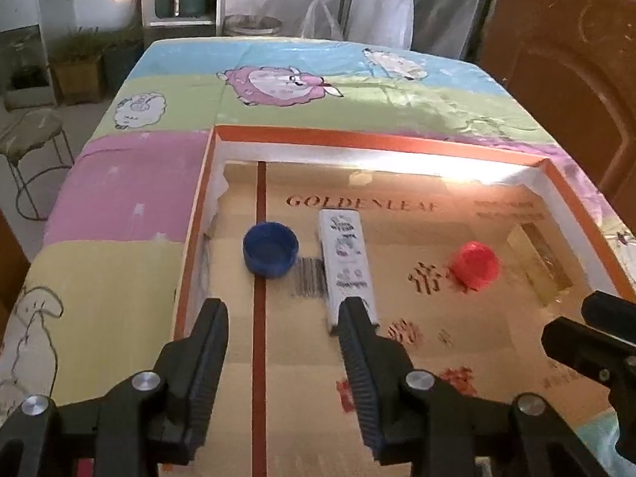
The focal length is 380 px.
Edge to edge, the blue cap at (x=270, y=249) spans 31 millimeters.
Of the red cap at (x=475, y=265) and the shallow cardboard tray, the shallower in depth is the red cap.
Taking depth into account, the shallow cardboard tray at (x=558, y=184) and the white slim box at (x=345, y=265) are 228 millimeters apart.
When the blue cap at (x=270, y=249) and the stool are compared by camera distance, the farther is the stool.
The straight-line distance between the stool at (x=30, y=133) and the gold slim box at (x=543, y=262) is 1234 millimeters.
